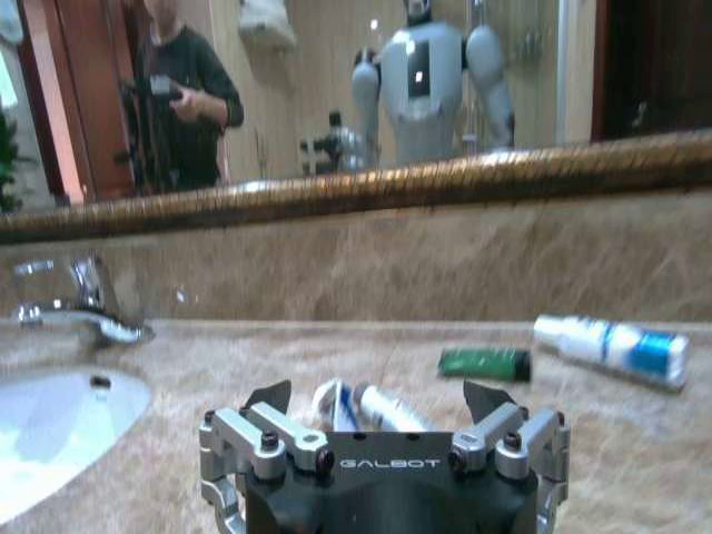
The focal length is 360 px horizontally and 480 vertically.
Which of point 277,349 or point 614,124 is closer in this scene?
point 277,349

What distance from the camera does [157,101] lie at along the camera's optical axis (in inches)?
58.41

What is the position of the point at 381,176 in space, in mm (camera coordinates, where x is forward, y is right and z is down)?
(520, 35, -107)

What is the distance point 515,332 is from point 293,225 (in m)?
0.350

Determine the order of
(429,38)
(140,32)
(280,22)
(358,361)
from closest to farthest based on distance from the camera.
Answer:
(358,361), (429,38), (140,32), (280,22)

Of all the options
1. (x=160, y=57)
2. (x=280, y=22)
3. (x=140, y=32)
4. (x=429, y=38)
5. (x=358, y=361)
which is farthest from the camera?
(x=280, y=22)

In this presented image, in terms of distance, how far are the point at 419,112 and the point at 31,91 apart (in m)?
1.550

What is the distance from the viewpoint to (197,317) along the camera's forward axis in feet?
2.189

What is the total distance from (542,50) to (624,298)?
92.49 inches

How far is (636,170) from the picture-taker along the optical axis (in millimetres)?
424

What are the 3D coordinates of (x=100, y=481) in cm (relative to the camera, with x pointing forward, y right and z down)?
(33.6, -23.9, 14.4)

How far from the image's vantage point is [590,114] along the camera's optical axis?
147.7cm

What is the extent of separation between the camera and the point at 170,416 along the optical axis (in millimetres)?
414

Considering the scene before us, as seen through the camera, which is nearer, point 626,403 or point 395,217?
point 626,403

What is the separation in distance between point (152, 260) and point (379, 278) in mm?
442

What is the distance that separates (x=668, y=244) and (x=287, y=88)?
8.871ft

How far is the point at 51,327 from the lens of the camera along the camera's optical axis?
77.5 cm

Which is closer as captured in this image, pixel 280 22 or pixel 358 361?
pixel 358 361

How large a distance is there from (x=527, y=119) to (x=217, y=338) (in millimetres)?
2445

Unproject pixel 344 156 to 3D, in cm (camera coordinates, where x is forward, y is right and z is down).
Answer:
(120.6, -4.2, -29.9)

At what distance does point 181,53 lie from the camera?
1544mm

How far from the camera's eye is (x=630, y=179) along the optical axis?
43.0 centimetres

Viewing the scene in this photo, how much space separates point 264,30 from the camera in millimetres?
2307
